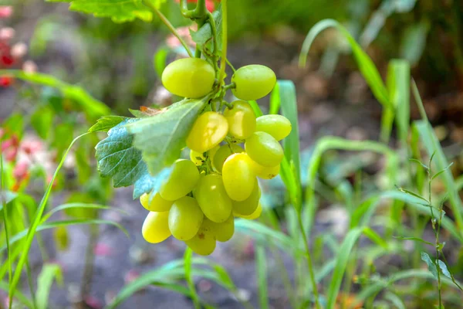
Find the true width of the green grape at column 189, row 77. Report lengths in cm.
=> It measures about 1.7 centimeters.
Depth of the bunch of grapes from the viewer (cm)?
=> It's roughly 31.4 centimeters from the lens.
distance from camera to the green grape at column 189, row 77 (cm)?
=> Looks like 28.6 centimeters.
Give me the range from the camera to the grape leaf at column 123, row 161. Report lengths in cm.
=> I'd estimate 30.1 centimeters.
